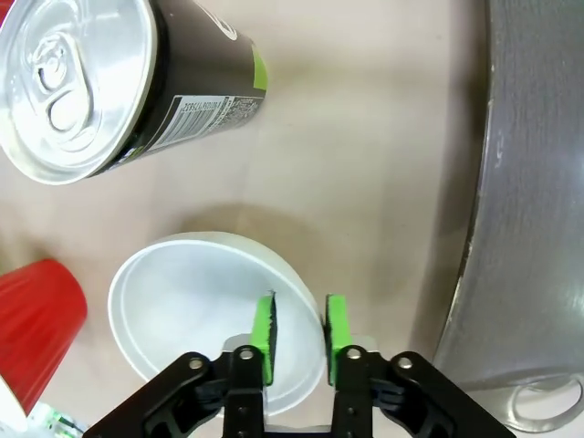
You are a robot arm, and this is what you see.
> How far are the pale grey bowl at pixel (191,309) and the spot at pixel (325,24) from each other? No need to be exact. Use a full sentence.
A string stretched from the pale grey bowl at pixel (191,309) to the spot at pixel (325,24) would measure 17 cm.
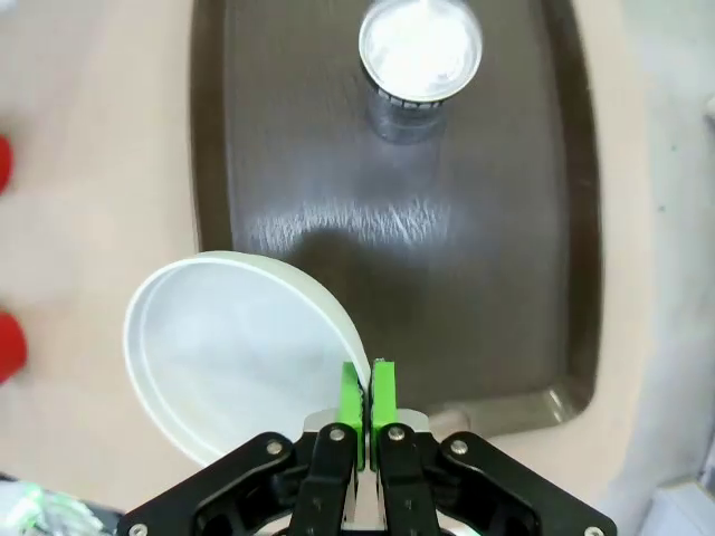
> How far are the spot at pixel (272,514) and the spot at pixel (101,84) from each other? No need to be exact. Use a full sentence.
A string stretched from the spot at pixel (272,514) to the spot at pixel (101,84) would measure 35 cm.
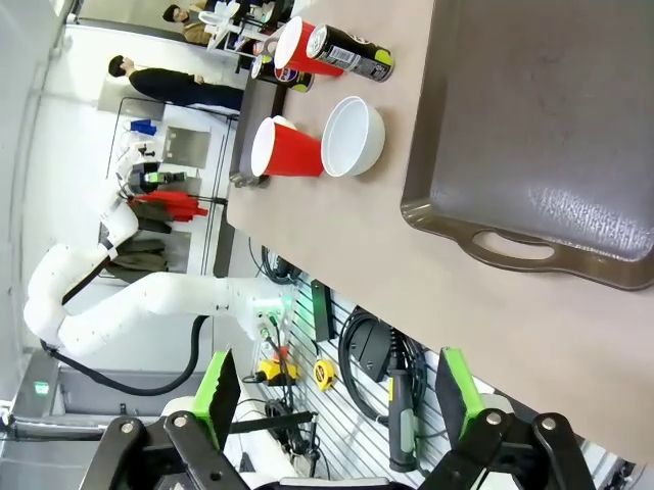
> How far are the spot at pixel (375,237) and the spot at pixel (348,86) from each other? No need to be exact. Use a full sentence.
A string stretched from the spot at pixel (375,237) to the spot at pixel (348,86) would measure 27 cm.
